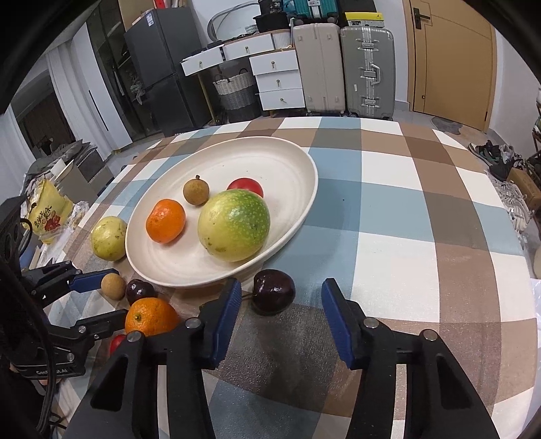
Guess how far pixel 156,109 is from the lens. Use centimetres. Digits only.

159.5

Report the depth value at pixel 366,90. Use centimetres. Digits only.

104.3

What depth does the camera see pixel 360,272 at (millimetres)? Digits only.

134

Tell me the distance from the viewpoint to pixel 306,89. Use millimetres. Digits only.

1213

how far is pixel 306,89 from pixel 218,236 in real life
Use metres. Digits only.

1.517

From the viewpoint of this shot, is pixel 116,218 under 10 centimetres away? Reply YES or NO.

NO

